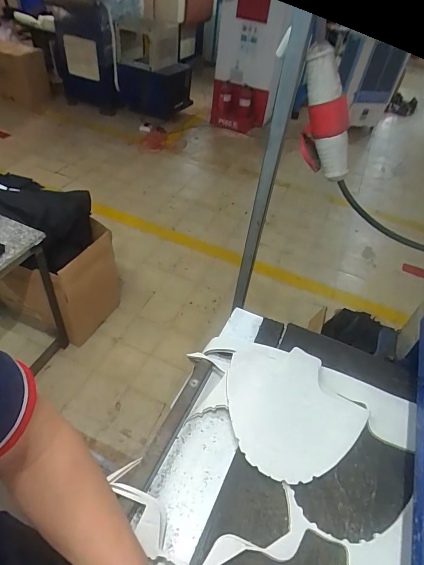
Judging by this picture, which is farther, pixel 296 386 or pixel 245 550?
pixel 296 386

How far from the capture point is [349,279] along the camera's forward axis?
7.826ft

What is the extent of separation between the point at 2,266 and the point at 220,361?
0.897 m

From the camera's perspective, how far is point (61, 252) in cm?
146.2

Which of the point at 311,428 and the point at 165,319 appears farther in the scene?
the point at 165,319

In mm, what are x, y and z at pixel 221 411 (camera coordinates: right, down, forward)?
(15, 219, 609)

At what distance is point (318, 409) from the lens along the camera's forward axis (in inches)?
22.81

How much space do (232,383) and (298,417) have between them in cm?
11.7

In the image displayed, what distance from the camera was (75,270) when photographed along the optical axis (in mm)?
1544

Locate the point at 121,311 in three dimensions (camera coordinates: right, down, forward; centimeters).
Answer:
(-51.3, 16.2, 201.5)

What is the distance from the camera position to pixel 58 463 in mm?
358

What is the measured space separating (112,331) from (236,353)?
1338 millimetres

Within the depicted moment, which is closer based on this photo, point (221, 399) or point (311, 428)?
point (311, 428)

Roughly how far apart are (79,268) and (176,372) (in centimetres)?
67.2

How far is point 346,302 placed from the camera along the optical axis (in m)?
2.144

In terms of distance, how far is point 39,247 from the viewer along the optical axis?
1321 millimetres

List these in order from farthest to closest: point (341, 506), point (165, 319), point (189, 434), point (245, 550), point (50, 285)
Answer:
1. point (165, 319)
2. point (50, 285)
3. point (189, 434)
4. point (341, 506)
5. point (245, 550)

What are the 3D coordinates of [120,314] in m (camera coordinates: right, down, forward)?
(-0.509, 0.176, 1.989)

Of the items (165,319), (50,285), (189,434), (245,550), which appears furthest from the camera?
(165,319)

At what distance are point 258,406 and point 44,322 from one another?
1.429 m

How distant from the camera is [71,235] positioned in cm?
148.6

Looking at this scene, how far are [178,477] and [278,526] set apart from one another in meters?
0.154

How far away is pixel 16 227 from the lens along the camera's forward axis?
1290mm
